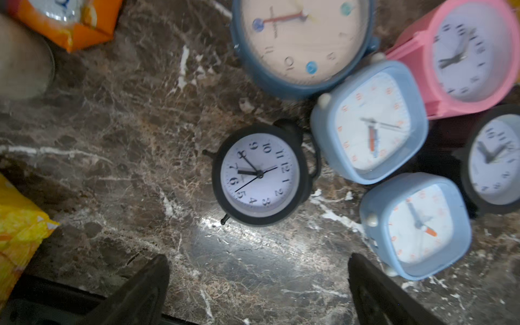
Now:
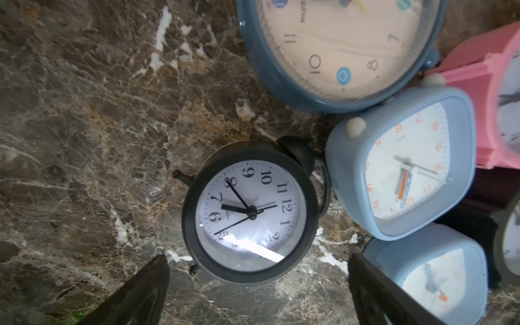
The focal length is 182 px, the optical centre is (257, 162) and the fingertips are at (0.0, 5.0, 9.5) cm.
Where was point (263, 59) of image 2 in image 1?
[253, 67]
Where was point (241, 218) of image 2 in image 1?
[252, 178]
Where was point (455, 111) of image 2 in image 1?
[399, 77]
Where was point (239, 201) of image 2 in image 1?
[250, 167]
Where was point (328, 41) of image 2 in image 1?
[296, 46]
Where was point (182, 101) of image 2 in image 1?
[202, 106]
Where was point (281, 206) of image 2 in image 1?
[281, 168]
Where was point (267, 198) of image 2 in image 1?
[270, 163]
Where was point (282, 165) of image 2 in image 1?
[277, 135]
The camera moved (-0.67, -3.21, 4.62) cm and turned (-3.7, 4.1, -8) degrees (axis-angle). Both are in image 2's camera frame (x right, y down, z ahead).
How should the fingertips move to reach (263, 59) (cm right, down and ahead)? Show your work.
Same point in image 1: (253, 67)
Lens distortion: small
With the camera's turn undone = (253, 67) rotated by (3.7, -4.1, 8) degrees = (254, 51)
Disparity in x = 254 − 263 = -9 px, too small to triangulate
Depth by eye ≈ 10.4 cm
Right of the camera ≈ 0.3 cm
Down from the camera ≈ -5.5 cm
From the fingertips = (right, down, depth) − fingertips = (0.3, -5.5, 10.4) − (0.0, 5.0, 9.5) = (0.3, -10.5, 0.9) cm
Between the fingers? no
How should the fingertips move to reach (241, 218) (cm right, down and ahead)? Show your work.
Same point in image 1: (252, 178)
Lens distortion: small
With the camera's turn undone = (252, 178) rotated by (3.7, -4.1, 8) degrees = (238, 165)
Disparity in y = 165 − 218 = -53 px
Pixels from centre = 165 − 162 = 3 px
Depth = (focal length × move down − pixels from centre × move ahead) / disparity = (182 × (-3.21) − 3 × 4.62) / (-53) = (-584.22 − 13.86) / (-53) = -598.08 / (-53) = 11.3 cm
Right of the camera ≈ -1.0 cm
Down from the camera ≈ 3.3 cm
From the fingertips = (right, down, depth) − fingertips = (-1.0, 3.3, 11.3) − (0.0, 5.0, 9.5) = (-1.0, -1.7, 1.8) cm
Between the fingers? no
